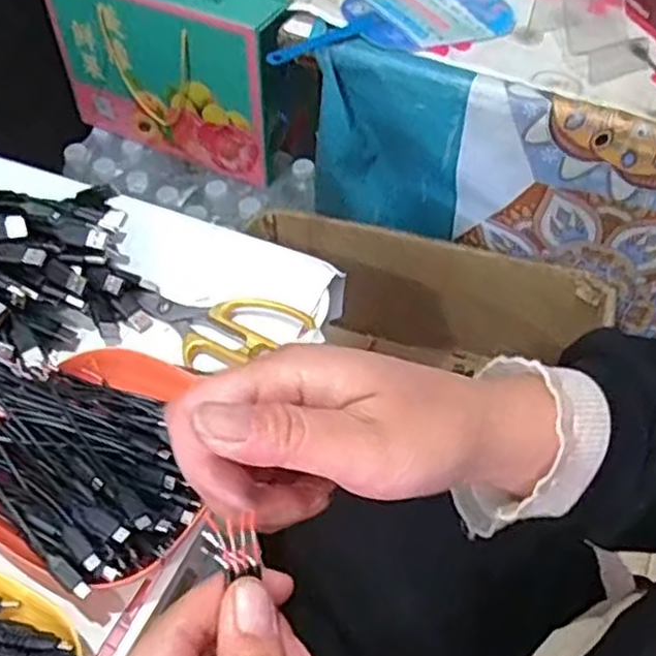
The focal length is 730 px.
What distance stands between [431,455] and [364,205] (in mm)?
634

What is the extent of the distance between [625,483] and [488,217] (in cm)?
50.1

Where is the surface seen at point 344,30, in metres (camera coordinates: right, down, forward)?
(0.016, -0.289, 0.719)

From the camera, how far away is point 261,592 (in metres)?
0.234

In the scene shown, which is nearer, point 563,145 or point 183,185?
point 563,145

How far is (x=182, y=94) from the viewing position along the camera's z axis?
971mm

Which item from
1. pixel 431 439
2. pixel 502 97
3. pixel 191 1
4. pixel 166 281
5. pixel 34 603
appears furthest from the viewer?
pixel 191 1

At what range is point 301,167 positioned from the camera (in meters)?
1.052

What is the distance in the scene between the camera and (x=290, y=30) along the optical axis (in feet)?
2.397

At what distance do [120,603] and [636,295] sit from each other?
2.000ft

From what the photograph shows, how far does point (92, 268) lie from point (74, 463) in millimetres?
159

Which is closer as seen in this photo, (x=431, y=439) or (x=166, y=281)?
(x=431, y=439)

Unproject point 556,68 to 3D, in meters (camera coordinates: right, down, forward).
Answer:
(0.216, -0.245, 0.694)

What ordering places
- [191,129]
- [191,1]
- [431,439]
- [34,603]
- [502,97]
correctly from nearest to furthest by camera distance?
1. [431,439]
2. [34,603]
3. [502,97]
4. [191,1]
5. [191,129]

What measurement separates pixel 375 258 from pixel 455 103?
9.09 inches

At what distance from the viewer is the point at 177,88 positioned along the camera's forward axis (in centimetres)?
96.6

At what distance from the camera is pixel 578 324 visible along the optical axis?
0.840m

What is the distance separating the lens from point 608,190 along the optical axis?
69.7 centimetres

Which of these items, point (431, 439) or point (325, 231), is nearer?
point (431, 439)

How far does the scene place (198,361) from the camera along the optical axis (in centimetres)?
49.9

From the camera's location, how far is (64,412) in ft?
1.412

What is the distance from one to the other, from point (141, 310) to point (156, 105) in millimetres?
572

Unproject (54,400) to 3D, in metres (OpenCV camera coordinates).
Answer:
(-0.161, 0.043, 0.436)
